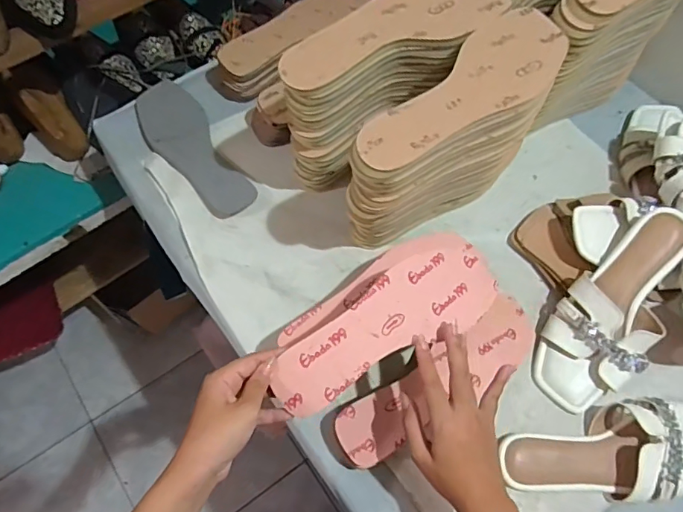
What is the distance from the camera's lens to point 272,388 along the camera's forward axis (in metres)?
0.408

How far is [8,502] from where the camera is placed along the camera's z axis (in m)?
1.119

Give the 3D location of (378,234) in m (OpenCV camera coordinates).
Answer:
(0.043, -0.024, 0.558)

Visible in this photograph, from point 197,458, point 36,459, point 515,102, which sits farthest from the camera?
point 36,459

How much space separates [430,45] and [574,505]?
0.471 meters

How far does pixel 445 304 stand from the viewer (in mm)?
453

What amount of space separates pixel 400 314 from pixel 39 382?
3.895 feet

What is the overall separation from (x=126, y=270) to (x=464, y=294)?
0.970m

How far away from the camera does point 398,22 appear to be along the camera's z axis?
46.6cm

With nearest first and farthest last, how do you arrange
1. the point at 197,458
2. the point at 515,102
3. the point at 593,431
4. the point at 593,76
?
the point at 197,458, the point at 515,102, the point at 593,431, the point at 593,76

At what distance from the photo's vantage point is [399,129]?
16.16 inches

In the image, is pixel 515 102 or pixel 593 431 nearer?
pixel 515 102

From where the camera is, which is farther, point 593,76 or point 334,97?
point 593,76

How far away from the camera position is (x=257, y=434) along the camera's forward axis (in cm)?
124.4

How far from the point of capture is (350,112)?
0.509m

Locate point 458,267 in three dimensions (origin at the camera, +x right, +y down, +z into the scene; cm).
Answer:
(11.4, 1.2, 47.0)

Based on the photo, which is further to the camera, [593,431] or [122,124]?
[122,124]

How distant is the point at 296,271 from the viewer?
579 millimetres

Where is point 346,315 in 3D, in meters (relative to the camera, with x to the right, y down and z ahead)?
(0.004, 0.053, 0.425)

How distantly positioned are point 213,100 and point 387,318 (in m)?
0.439

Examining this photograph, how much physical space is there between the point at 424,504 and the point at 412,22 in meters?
0.471

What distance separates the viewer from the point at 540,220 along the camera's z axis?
608 millimetres

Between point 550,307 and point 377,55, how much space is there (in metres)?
0.338
